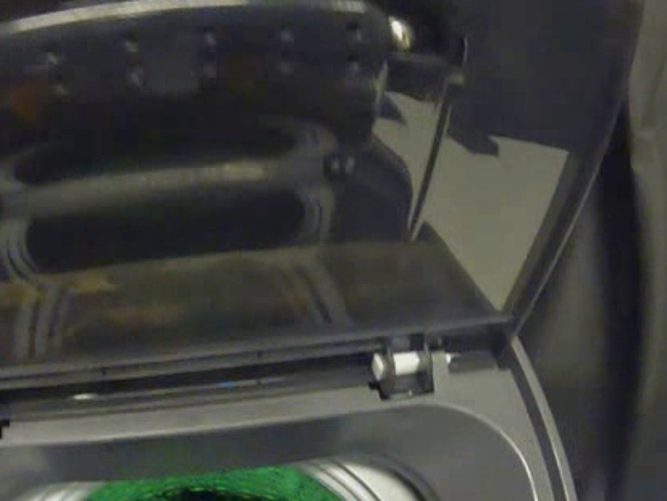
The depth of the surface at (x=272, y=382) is 245 mm.
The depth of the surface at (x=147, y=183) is 169 mm.
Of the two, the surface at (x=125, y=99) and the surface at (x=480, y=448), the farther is the surface at (x=480, y=448).
